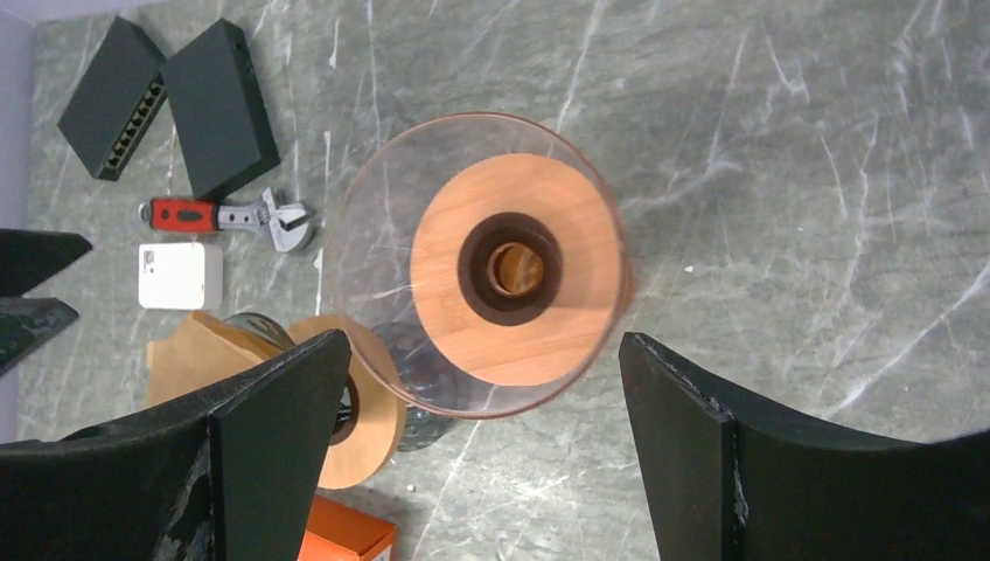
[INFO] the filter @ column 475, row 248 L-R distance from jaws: left 1.0 centimeters
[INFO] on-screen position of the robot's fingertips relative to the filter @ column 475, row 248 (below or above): below
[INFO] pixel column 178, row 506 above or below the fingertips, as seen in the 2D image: below
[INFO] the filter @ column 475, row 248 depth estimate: 27.3 centimeters
